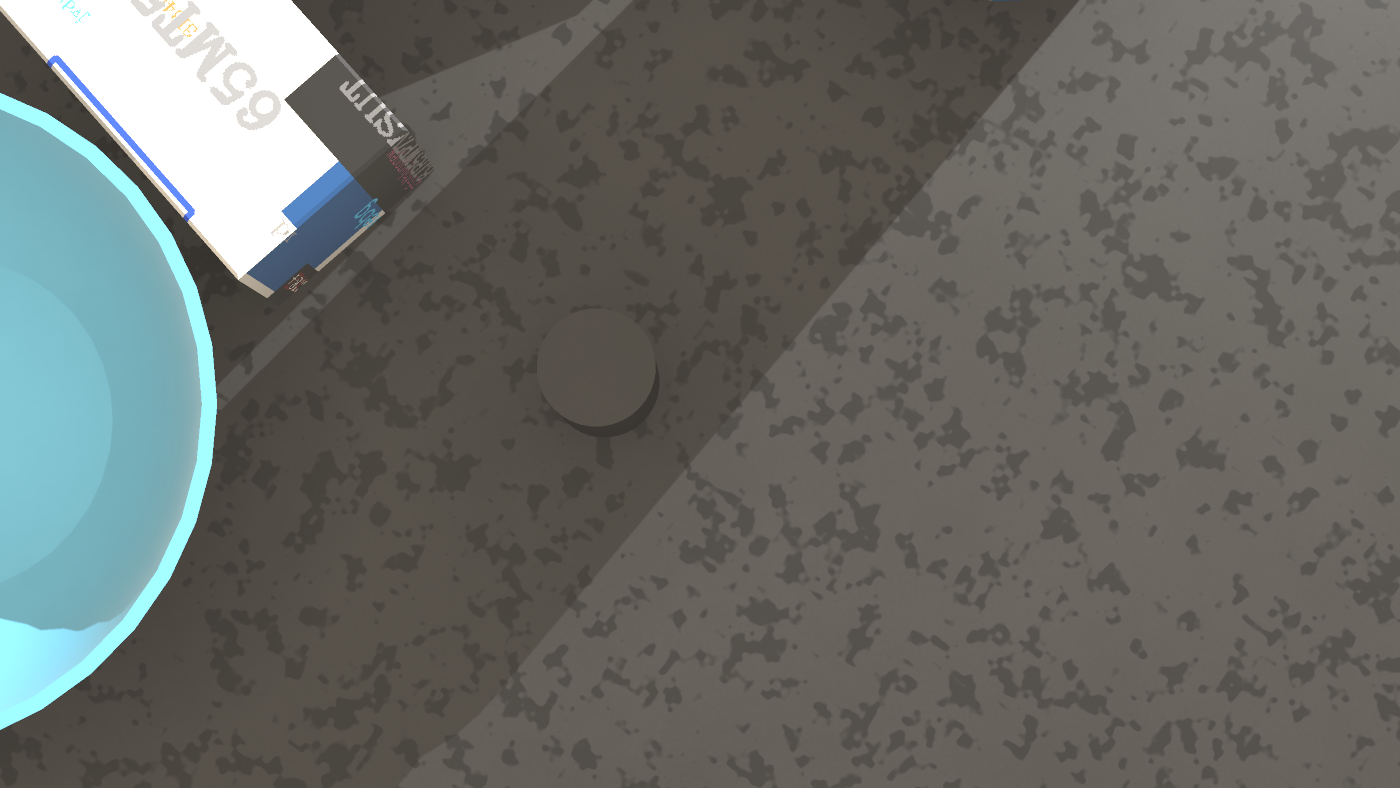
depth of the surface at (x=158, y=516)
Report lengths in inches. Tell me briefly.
15.5 in, roughly.

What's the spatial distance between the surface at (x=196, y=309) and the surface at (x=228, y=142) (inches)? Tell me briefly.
That's roughly 1.4 in.

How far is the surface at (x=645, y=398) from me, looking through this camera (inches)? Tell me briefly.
The camera is 15.2 in from the surface at (x=645, y=398).

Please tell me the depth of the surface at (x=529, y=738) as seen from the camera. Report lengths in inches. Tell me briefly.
Looks like 16.2 in.

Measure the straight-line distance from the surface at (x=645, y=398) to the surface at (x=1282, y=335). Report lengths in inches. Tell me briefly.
~5.6 in

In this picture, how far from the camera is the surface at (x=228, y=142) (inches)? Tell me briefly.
Maybe 15.1 in.

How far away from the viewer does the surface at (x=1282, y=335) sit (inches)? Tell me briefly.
Its depth is about 16.5 in.

